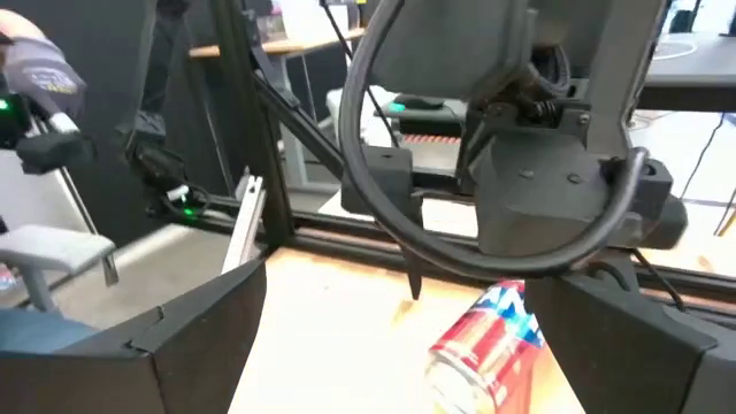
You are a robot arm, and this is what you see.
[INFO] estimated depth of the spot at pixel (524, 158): 163 mm
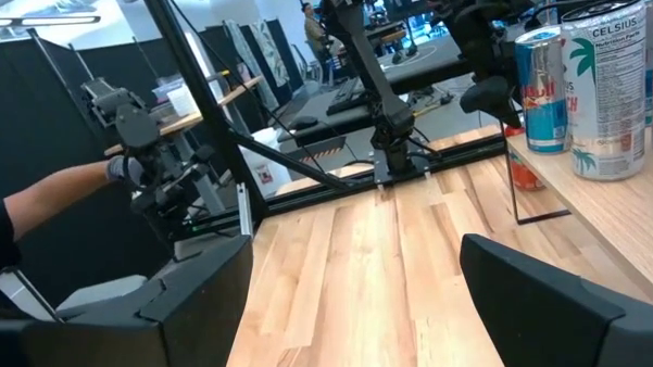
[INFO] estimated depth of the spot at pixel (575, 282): 72 mm
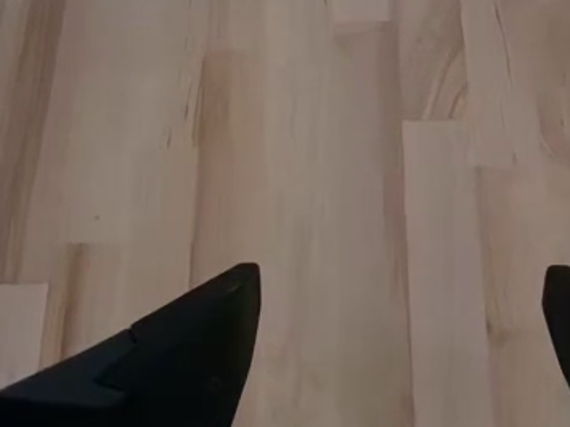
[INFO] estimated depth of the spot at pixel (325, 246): 334 mm
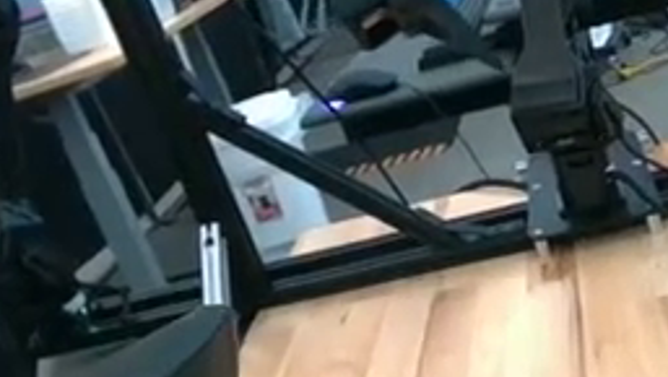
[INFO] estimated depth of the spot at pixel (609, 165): 795 mm
